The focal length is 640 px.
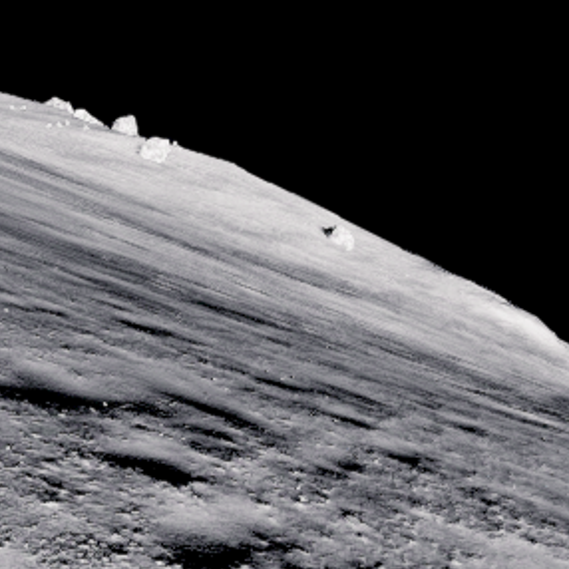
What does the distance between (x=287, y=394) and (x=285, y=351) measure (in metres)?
3.66

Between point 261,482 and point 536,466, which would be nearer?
point 261,482

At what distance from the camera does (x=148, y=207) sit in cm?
5340

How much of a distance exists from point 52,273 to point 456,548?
8.01m

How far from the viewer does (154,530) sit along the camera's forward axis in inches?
133

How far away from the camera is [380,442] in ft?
24.1

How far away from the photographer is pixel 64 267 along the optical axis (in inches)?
459

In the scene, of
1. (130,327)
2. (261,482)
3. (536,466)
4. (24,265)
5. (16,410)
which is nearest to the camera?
(16,410)

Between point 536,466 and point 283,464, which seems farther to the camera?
point 536,466

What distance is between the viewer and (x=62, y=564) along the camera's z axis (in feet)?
9.08

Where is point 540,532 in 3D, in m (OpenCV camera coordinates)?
(2.56, 2.50, 6.06)

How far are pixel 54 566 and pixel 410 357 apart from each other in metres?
18.8

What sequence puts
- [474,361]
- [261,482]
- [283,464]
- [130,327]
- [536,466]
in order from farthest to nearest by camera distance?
1. [474,361]
2. [536,466]
3. [130,327]
4. [283,464]
5. [261,482]

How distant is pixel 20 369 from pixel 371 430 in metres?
4.27

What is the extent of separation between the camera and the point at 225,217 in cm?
6552

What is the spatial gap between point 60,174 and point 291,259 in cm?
1997

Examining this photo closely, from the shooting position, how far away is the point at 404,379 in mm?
14325

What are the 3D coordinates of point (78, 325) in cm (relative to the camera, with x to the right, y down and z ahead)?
(-242, 53, 756)

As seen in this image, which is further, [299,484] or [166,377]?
[166,377]

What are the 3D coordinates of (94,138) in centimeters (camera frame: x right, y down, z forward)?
(-2231, -1666, 7830)

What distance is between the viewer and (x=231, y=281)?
23.3m

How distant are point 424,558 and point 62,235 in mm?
14700

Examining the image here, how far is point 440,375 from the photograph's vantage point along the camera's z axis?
1853cm
